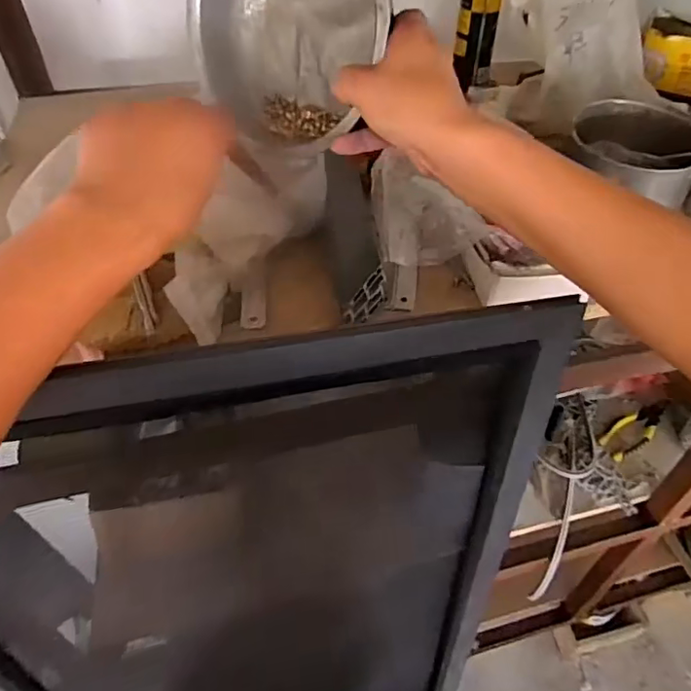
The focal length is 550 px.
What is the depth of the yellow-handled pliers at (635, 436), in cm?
91.5
